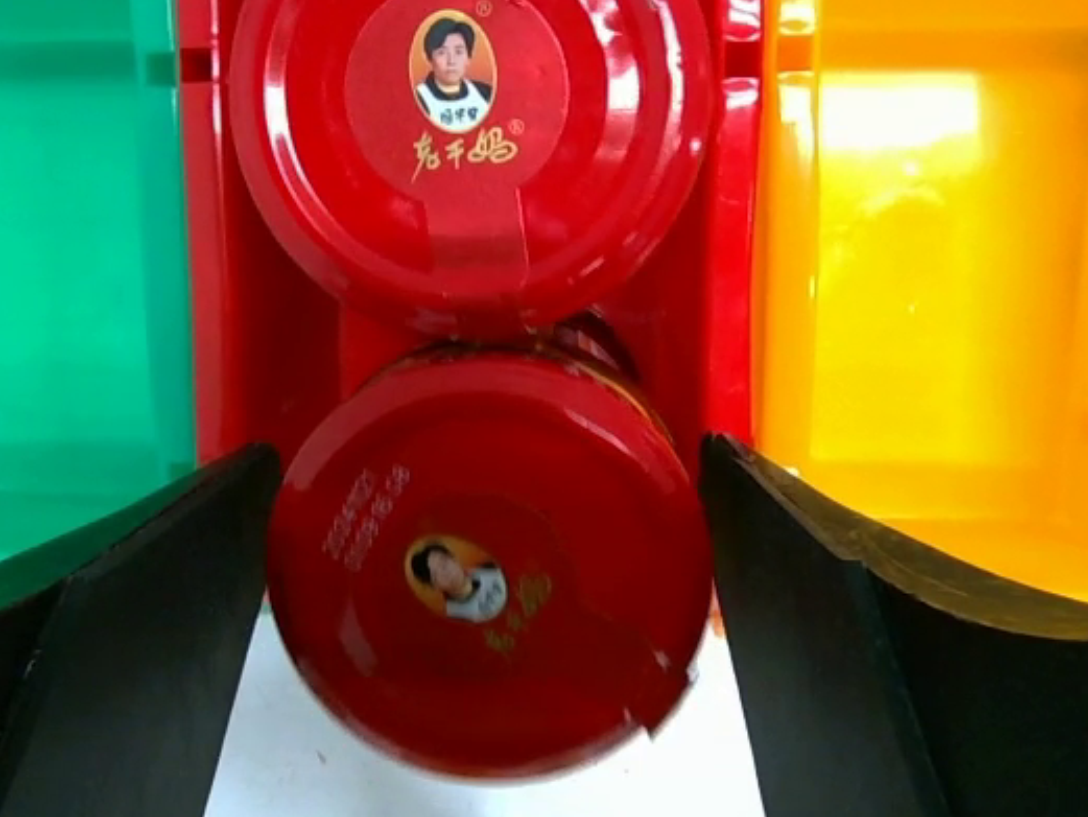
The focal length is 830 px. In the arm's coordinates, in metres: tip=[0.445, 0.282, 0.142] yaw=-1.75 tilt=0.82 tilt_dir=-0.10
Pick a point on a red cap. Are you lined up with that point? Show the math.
Red cap: at (468, 82)
Spot straight below the gripper: (488, 455)
Gap right in the image: about 0.003 m
Gap up in the image: about 0.056 m
Image right, in the arm's axes = (cos(yaw), sin(yaw)) = (cos(-1.75), sin(-1.75)) = (-0.178, -0.984)
Image up, in the arm's axes = (-sin(yaw), cos(yaw)) = (0.984, -0.178)
Move = gap right * image right + gap up * image up = 0.003 * (-0.178, -0.984) + 0.056 * (0.984, -0.178) = (0.055, -0.013) m
Target = tip + move = (0.445, 0.282) + (0.055, -0.013) = (0.500, 0.269) m
Length of the move = sqrt(0.055^2 + (-0.013)^2) = 0.057 m
Lined up (within 0.02 m)? 0.057 >= 0.02, so no
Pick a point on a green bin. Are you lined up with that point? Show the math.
Green bin: at (19, 375)
Spot straight below the gripper: (488, 455)
Gap right in the image: about -0.165 m
Gap up in the image: about 0.007 m
Image right, in the arm's axes = (cos(yaw), sin(yaw)) = (cos(-1.75), sin(-1.75)) = (-0.178, -0.984)
Image up, in the arm's axes = (-sin(yaw), cos(yaw)) = (0.984, -0.178)
Move = gap right * image right + gap up * image up = -0.165 * (-0.178, -0.984) + 0.007 * (0.984, -0.178) = (0.036, 0.161) m
Target = tip + move = (0.445, 0.282) + (0.036, 0.161) = (0.481, 0.443) m
Length of the move = sqrt(0.036^2 + 0.161^2) = 0.165 m
Lined up (within 0.02 m)? 0.165 >= 0.02, so no
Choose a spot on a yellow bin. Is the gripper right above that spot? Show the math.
Yellow bin: at (970, 258)
Spot straight below the gripper: (488, 455)
Gap right in the image: about 0.126 m
Gap up in the image: about 0.037 m
Image right, in the arm's axes = (cos(yaw), sin(yaw)) = (cos(-1.75), sin(-1.75)) = (-0.178, -0.984)
Image up, in the arm's axes = (-sin(yaw), cos(yaw)) = (0.984, -0.178)
Move = gap right * image right + gap up * image up = 0.126 * (-0.178, -0.984) + 0.037 * (0.984, -0.178) = (0.014, -0.131) m
Target = tip + move = (0.445, 0.282) + (0.014, -0.131) = (0.459, 0.151) m
Length of the move = sqrt(0.014^2 + (-0.131)^2) = 0.132 m
Lined up (within 0.02 m)? 0.132 >= 0.02, so no
